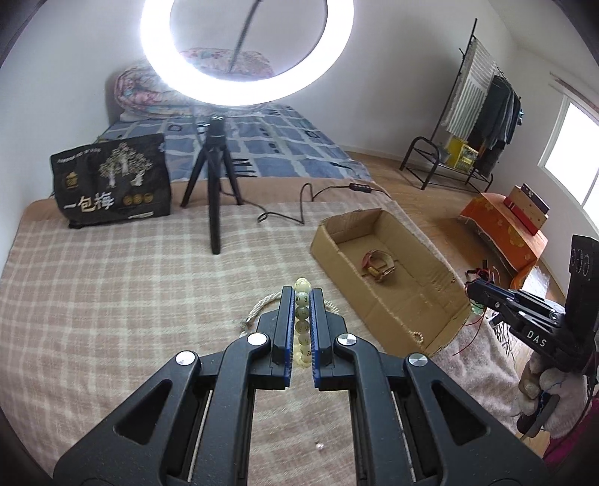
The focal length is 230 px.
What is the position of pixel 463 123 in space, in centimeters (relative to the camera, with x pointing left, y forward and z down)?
(-141.6, 145.4, -97.3)

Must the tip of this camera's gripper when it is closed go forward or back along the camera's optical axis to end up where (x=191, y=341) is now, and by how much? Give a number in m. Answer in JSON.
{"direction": "forward", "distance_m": 0.096}

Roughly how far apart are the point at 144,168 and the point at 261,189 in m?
0.251

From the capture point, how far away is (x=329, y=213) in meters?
0.476

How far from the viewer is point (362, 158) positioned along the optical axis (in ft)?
5.838

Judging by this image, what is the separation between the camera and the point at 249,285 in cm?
30.6

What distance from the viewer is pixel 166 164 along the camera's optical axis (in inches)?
12.29

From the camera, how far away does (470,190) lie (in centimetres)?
227.9

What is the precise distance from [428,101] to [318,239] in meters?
2.143

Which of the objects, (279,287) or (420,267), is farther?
(420,267)

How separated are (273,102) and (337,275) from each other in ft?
4.549

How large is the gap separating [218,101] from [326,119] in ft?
5.020

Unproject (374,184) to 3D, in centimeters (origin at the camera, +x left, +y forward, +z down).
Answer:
(-22.0, 65.5, -15.4)

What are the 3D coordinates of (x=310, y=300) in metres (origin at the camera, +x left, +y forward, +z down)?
(-0.005, 0.110, 0.032)

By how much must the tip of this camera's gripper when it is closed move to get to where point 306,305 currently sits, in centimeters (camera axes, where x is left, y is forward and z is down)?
(-0.4, -1.4, 0.2)

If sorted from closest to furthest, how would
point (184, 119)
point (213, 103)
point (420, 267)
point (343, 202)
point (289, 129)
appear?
point (213, 103)
point (420, 267)
point (343, 202)
point (184, 119)
point (289, 129)

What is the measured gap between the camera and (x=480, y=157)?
1760 millimetres

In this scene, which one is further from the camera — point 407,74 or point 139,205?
point 407,74

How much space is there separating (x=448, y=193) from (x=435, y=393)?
227.0 cm

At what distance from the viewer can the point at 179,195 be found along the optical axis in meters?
0.411

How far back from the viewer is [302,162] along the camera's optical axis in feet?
2.214

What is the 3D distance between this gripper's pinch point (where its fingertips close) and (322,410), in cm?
17.6

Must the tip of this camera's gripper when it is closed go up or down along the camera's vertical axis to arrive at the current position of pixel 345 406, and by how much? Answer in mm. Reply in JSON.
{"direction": "down", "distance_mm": 161}

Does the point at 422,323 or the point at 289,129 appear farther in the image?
the point at 289,129

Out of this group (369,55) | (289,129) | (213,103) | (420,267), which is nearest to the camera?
(213,103)

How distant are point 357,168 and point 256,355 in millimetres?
754

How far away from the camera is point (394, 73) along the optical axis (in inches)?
54.32
